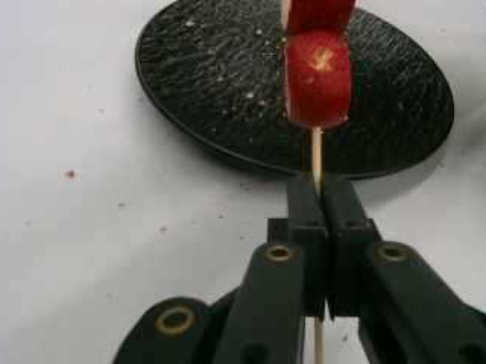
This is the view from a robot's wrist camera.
toward the red fruit slice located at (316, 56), the camera-relative depth direction for the round black textured plate located at (210, 61): closer
In this picture, the round black textured plate located at (210, 61) is positioned, with respect to the red fruit slice, to the left.
